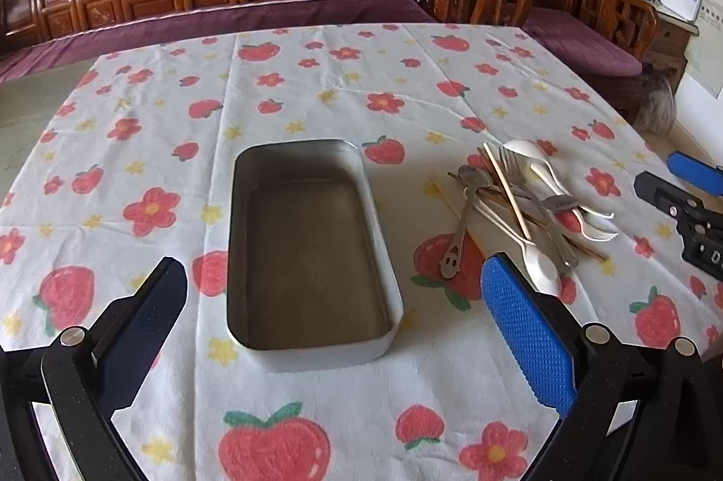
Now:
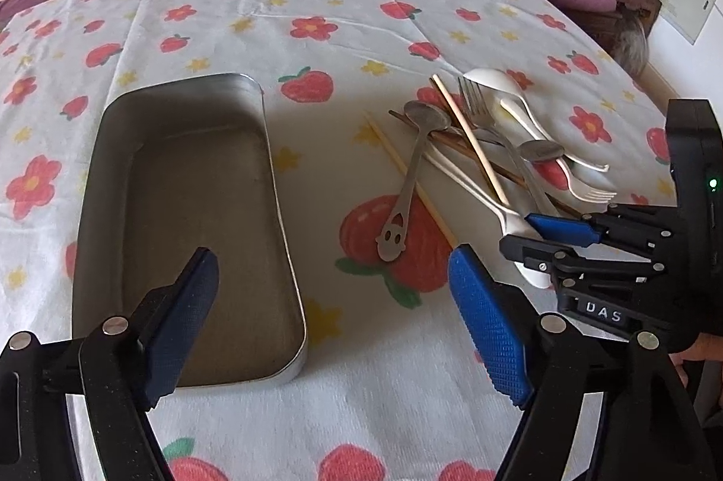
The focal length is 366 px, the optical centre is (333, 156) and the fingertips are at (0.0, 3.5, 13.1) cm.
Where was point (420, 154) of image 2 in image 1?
[470, 205]
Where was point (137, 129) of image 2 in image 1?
[258, 175]
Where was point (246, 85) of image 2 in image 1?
[347, 148]
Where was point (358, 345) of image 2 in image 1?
[427, 334]
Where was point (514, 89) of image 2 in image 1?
[542, 155]
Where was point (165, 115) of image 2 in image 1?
[281, 166]
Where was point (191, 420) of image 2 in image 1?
[301, 388]
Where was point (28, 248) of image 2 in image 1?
[151, 260]
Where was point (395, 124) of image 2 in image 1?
[452, 182]
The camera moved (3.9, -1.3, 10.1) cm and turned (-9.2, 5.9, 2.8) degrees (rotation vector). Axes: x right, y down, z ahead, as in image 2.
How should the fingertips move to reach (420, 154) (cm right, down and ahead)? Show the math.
Same point in image 1: (470, 205)
Lens distortion: too large to triangulate
Estimated depth ≈ 28.9 cm
Right of the camera = (x - centre x) · depth / focal length = (420 - 333) · 28.9 / 366 = 6.9 cm
Down from the camera = (y - centre y) · depth / focal length = (154 - 156) · 28.9 / 366 = -0.2 cm
Offset = (right, down, depth) - fingertips = (6.9, -0.2, 28.9) - (0.0, 3.5, 13.1) = (6.9, -3.7, 15.8) cm
Between the fingers? no
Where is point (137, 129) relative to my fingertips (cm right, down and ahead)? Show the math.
Same point in image 1: (258, 175)
Lens distortion: too large to triangulate
Estimated depth ≈ 26.4 cm
Right of the camera ≈ -15.8 cm
Down from the camera ≈ -2.2 cm
Offset = (right, down, depth) - fingertips = (-15.8, -2.2, 26.4) - (0.0, 3.5, 13.1) = (-15.8, -5.7, 13.3) cm
Between the fingers? no
